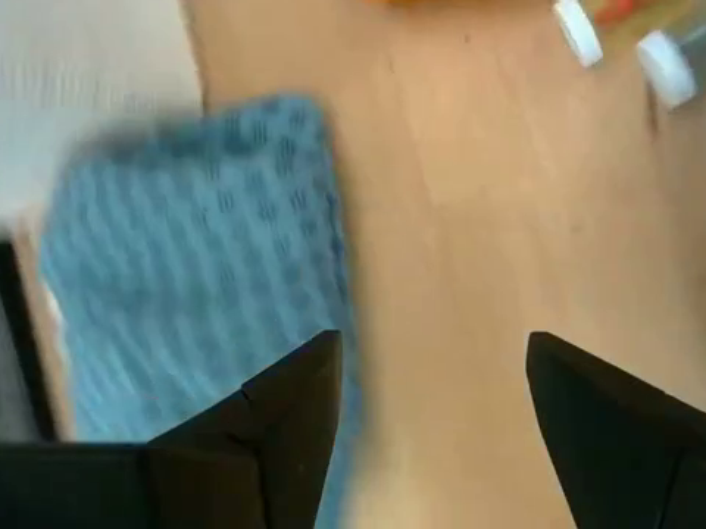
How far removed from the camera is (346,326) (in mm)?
240

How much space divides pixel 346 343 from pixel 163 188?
0.12 m

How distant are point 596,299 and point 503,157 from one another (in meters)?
0.07

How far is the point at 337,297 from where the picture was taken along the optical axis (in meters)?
0.24

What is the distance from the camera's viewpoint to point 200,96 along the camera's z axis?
29.1cm

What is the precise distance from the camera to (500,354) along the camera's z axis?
21.8 cm

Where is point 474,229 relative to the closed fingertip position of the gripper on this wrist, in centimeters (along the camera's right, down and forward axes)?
(3.9, -3.7, 11.1)

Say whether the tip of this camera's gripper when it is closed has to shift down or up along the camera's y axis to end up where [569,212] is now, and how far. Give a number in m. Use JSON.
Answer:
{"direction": "up", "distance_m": 0.043}

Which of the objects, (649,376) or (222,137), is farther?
(222,137)

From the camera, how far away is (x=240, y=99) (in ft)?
0.91

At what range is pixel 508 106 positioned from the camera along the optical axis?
0.21 meters

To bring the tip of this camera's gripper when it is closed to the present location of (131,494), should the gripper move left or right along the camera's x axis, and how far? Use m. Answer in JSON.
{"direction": "left", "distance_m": 0.035}

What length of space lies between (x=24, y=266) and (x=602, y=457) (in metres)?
0.47

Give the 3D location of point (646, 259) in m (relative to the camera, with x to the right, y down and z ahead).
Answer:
(0.120, -0.002, 0.186)

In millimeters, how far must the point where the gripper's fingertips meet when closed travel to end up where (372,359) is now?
147

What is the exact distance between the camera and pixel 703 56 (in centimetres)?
17.0

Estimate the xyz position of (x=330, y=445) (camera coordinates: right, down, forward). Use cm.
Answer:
(-0.4, 3.6, 9.5)

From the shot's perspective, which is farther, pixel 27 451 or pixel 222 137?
pixel 222 137

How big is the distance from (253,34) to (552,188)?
183mm

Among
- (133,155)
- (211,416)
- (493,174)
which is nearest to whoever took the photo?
(211,416)

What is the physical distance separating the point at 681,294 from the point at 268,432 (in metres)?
0.19

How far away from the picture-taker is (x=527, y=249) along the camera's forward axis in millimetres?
208

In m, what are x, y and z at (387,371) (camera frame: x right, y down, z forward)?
(0.018, 0.056, 0.248)

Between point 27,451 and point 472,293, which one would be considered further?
point 472,293

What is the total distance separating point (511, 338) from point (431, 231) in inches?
2.48

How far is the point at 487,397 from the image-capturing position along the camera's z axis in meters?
0.22

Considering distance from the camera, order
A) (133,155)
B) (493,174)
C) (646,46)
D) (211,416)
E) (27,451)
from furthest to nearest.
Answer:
(133,155) → (493,174) → (646,46) → (211,416) → (27,451)
